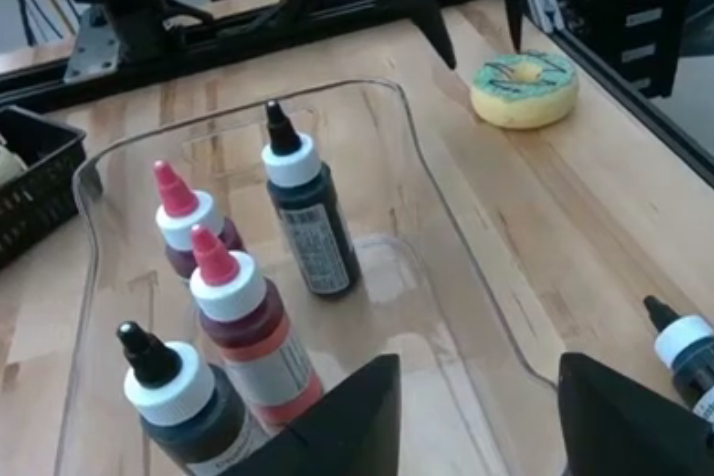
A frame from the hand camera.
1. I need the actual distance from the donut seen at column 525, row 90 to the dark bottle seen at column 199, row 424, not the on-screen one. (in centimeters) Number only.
33
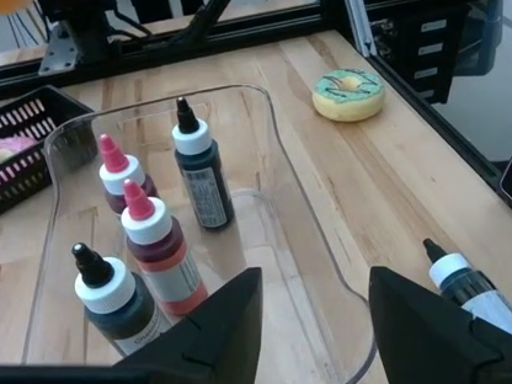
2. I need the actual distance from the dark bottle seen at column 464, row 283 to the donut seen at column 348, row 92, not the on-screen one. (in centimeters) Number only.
26
